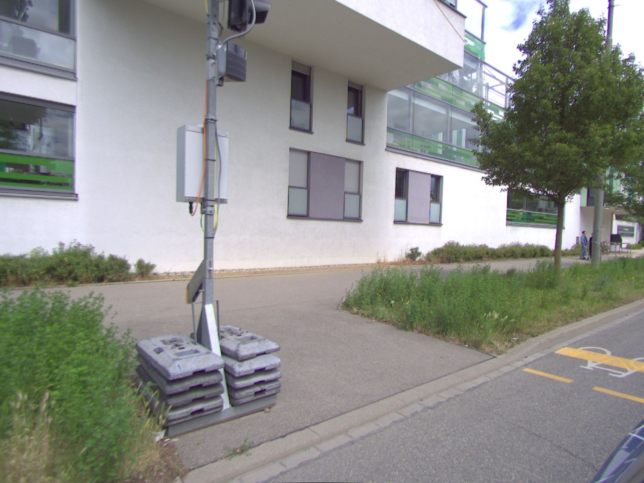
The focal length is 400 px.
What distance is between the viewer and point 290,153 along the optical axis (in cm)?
1353

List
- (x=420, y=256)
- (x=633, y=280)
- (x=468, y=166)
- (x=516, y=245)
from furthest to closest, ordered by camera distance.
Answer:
(x=516, y=245) → (x=468, y=166) → (x=420, y=256) → (x=633, y=280)

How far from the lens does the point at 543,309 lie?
732cm

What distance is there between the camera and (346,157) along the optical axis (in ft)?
49.5

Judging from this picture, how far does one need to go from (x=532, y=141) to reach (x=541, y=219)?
19.2 metres

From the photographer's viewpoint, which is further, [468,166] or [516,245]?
[516,245]

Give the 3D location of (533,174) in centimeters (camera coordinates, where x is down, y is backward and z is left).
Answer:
(-162, -1010, -534)

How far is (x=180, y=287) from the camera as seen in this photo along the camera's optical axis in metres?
8.66

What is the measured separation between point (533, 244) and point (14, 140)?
26554 mm

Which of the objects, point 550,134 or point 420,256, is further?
point 420,256

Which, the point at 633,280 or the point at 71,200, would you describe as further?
the point at 633,280

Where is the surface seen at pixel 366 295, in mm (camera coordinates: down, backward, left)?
(1019, -7910, -874)

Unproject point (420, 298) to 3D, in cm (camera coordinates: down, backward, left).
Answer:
(98, -708, -175)

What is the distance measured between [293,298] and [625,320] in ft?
20.8

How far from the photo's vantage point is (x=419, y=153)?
17982 mm

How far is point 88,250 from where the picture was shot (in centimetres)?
888

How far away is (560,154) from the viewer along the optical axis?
940 centimetres

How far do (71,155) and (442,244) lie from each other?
15.4 m

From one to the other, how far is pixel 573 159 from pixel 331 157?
7.70m

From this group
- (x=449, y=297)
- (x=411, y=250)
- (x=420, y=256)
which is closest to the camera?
(x=449, y=297)

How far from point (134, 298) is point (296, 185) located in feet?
24.3

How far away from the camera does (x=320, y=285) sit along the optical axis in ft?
32.3

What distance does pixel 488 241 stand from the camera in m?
22.0
